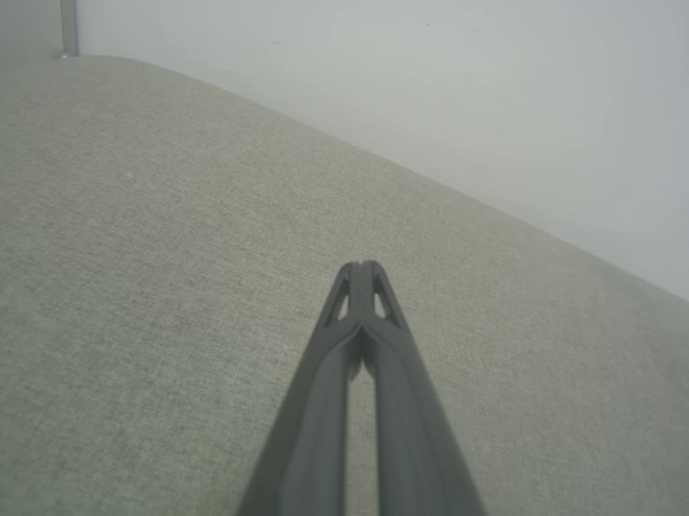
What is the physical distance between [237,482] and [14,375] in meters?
0.11

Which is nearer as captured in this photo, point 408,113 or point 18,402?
point 18,402

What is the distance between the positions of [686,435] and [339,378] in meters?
0.37

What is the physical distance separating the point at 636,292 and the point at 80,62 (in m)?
0.74

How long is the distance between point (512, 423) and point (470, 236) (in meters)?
0.20

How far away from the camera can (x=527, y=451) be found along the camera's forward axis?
0.694 ft

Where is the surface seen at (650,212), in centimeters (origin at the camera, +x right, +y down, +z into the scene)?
(59.2, -8.8, 61.1)

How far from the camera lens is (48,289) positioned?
0.628ft

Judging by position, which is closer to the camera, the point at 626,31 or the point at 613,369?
the point at 613,369

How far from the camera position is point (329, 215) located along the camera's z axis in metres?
0.31

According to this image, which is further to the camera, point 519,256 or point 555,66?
point 555,66

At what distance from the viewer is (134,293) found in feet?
0.67

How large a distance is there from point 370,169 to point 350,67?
270mm

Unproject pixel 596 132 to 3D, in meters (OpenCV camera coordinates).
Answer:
(0.432, -0.216, 0.550)

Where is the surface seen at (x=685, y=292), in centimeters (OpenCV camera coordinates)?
(76.0, 7.8, 69.5)

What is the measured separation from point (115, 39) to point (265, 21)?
288 millimetres

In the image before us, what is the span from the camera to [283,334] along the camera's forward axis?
214mm

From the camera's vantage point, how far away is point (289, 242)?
26.7 cm

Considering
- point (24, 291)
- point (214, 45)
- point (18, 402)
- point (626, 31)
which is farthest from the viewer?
point (214, 45)

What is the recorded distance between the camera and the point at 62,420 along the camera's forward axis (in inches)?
6.26

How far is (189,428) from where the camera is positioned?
171 mm

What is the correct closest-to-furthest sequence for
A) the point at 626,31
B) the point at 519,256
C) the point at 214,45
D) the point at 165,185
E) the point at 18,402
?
the point at 18,402
the point at 165,185
the point at 519,256
the point at 626,31
the point at 214,45

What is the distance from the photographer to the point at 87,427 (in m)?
0.16
